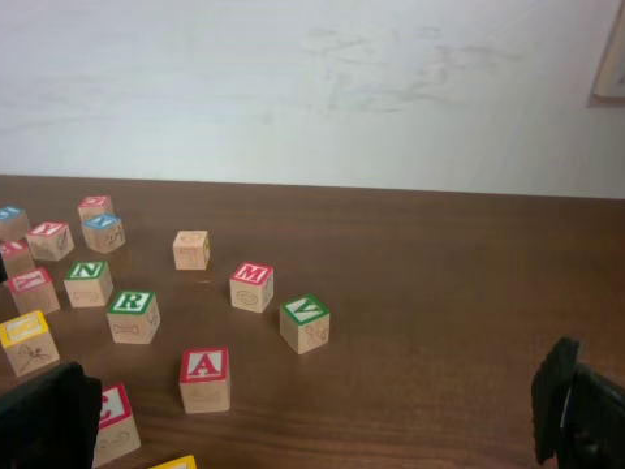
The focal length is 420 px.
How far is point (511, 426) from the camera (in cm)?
27.8
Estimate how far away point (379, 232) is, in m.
0.506
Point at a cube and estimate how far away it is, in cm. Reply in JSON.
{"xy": [305, 314], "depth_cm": 32.9}
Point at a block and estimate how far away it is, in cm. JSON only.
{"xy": [203, 373], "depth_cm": 27.7}
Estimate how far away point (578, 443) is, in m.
0.079
